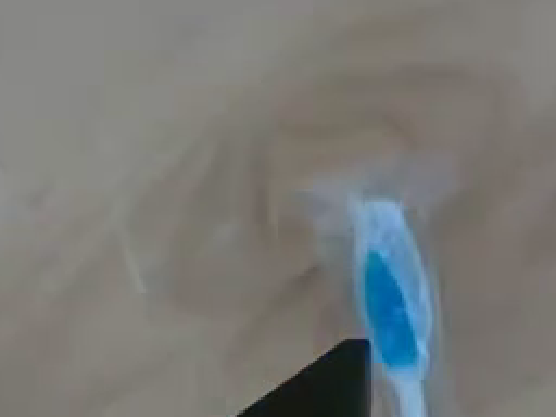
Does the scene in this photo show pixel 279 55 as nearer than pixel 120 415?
Yes

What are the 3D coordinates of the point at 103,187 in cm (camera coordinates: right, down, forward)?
(-3.3, -0.4, 14.7)

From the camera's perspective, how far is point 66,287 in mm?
153

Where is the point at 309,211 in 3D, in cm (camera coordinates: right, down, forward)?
(0.7, 0.1, 14.3)

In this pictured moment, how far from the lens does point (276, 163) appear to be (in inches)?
5.55

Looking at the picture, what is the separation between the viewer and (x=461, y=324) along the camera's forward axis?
14.4cm

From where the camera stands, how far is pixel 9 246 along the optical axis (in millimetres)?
152

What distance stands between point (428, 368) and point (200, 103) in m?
0.072

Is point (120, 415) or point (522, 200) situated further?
point (120, 415)

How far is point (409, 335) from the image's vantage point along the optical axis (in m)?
0.147

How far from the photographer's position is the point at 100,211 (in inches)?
5.82

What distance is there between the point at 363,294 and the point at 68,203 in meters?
0.061

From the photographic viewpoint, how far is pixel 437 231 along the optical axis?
0.140m

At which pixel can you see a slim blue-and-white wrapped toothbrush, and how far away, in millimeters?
(400,363), 148 millimeters

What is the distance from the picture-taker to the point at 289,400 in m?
0.083

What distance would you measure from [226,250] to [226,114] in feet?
0.090

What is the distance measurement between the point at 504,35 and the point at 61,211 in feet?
0.304
